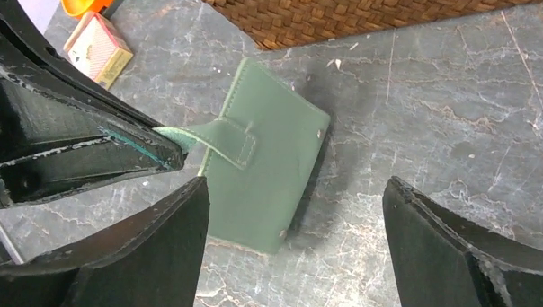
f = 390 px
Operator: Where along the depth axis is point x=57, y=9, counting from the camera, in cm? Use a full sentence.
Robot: Relative to the camera, point x=57, y=9 sits at a depth of 60.1 centimetres.
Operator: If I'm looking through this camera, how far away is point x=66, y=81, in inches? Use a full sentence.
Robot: Point x=66, y=81 lies at roughly 7.5 inches from the camera.
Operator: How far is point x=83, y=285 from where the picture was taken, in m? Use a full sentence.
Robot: The depth of point x=83, y=285 is 0.065 metres.
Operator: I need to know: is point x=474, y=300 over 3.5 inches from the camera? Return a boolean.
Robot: false
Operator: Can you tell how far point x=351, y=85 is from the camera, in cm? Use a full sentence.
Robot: The distance from the camera to point x=351, y=85 is 28.6 centimetres.
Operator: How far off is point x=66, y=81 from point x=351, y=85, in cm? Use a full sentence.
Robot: Going straight from point x=351, y=85 to point x=66, y=81 covers 18.4 centimetres.
